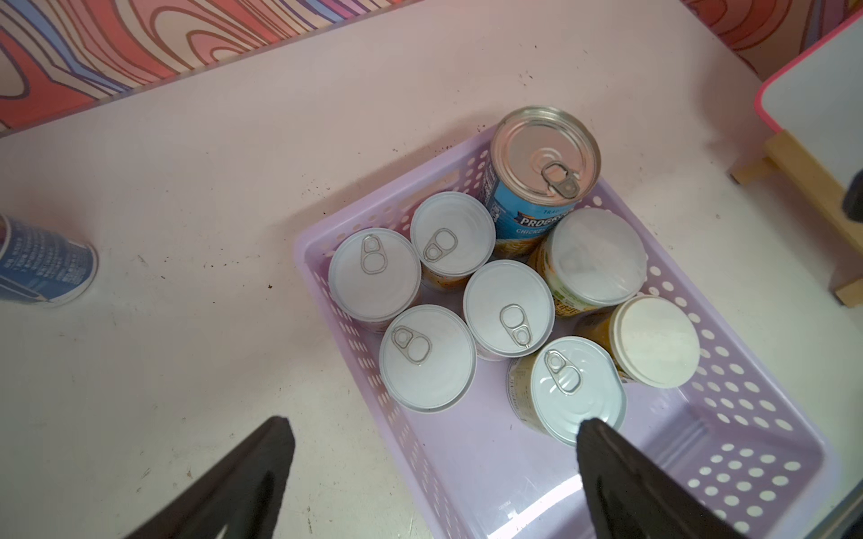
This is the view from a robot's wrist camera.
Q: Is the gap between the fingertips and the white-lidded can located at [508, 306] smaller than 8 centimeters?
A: No
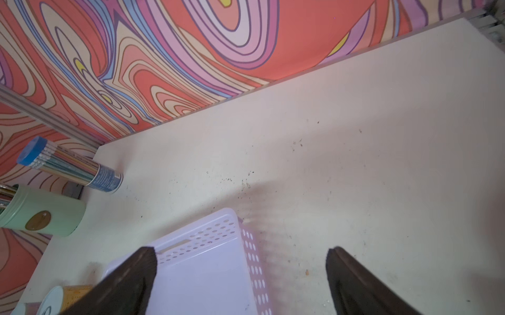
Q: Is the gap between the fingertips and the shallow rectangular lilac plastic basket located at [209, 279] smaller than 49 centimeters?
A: Yes
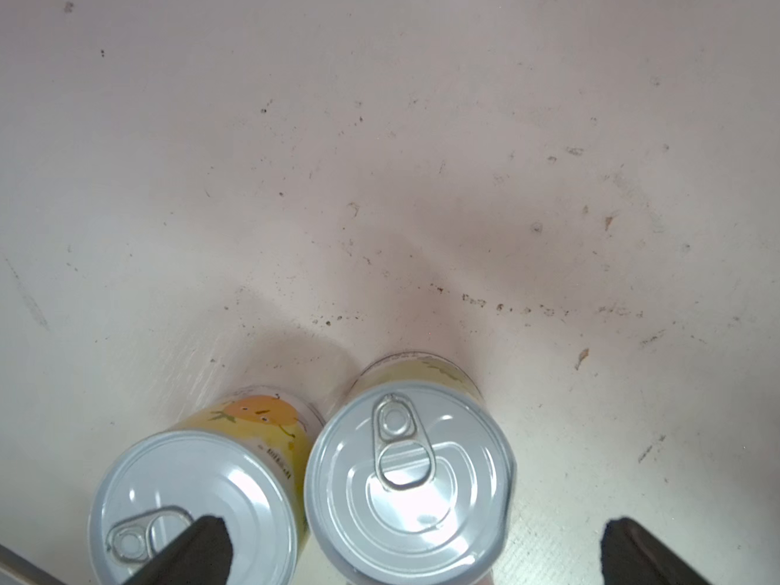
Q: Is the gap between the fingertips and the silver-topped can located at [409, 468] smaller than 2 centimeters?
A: No
